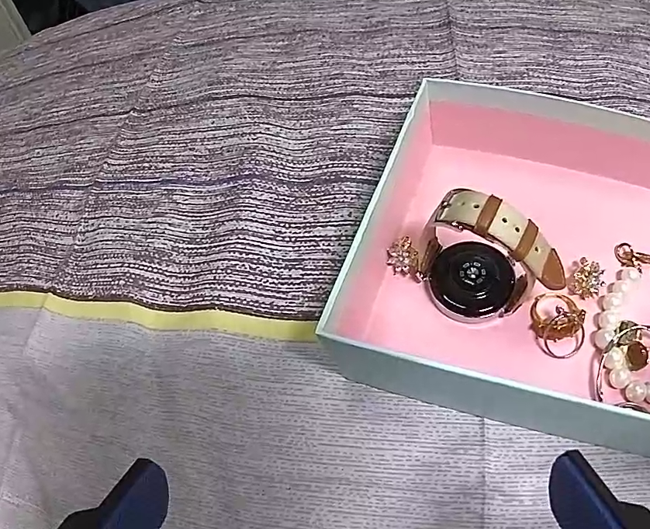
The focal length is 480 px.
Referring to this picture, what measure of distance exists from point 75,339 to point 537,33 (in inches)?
14.93

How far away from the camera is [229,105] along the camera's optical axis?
0.320m

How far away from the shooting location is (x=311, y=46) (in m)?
0.345

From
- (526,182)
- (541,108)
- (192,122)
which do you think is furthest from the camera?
(192,122)

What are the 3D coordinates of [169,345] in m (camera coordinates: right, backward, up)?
(-0.079, -0.230, -0.039)

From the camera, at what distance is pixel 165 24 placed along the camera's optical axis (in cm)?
41.8

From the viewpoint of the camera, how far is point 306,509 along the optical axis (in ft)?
0.576

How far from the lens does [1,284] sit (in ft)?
0.892

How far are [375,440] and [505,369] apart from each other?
6.4 centimetres

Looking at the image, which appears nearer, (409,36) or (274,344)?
(274,344)

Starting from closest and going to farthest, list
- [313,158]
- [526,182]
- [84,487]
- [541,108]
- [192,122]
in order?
[84,487] → [541,108] → [526,182] → [313,158] → [192,122]

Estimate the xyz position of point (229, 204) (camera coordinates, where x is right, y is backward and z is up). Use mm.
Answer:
(-55, -272, 35)

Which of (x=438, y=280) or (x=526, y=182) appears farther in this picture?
(x=526, y=182)

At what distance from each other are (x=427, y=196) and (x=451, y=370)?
12.3 cm

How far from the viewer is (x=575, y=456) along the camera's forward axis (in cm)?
9.4

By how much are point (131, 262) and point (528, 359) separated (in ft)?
0.710

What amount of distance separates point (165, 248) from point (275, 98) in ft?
0.437

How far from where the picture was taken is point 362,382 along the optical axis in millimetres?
202

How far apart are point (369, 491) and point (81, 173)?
29.1 cm

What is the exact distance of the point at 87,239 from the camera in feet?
0.915

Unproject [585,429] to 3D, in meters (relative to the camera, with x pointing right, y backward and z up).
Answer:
(0.098, -0.152, -0.061)

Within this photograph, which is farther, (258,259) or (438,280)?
(258,259)

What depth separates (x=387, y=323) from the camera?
217mm
